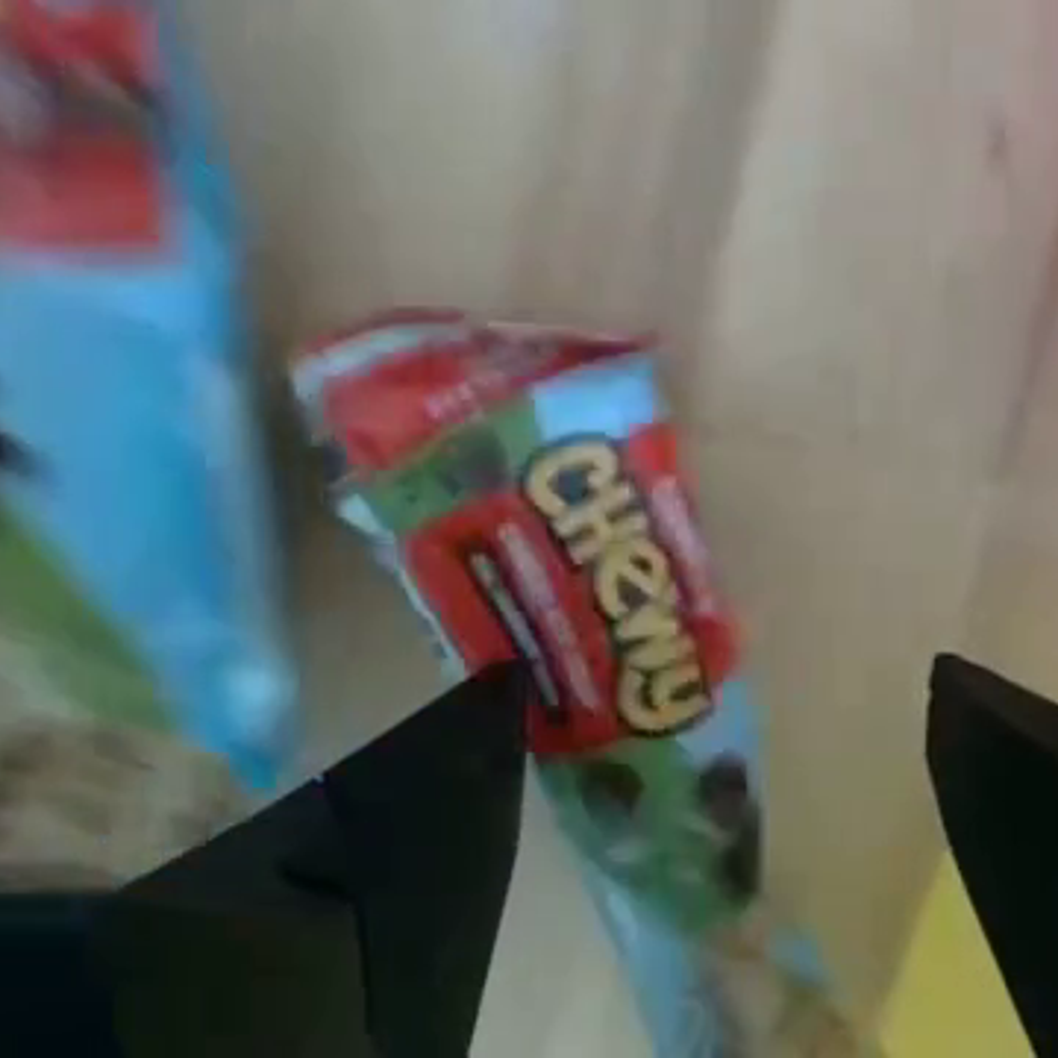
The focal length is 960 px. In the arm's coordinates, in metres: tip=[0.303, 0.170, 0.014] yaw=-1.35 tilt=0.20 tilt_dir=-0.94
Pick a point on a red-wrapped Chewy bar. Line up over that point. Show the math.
Red-wrapped Chewy bar: at (586, 630)
Where the gripper would land: (724, 695)
Offset right in the picture ≈ -0.017 m
Offset up in the picture ≈ 0.011 m
Picture right, in the arm's axes = (cos(yaw), sin(yaw)) = (cos(-1.35), sin(-1.35)) = (0.219, -0.976)
Picture up, in the arm's axes = (-sin(yaw), cos(yaw)) = (0.976, 0.219)
Move = offset right * picture right + offset up * picture up = -0.017 * (0.219, -0.976) + 0.011 * (0.976, 0.219) = (0.007, 0.019) m
Goal = tip + move = (0.303, 0.170) + (0.007, 0.019) = (0.310, 0.189) m
Distance to move = sqrt(0.007^2 + 0.019^2) = 0.02025 m
Lined up to begin with (within 0.02 m)? 0.02025 >= 0.02, so no
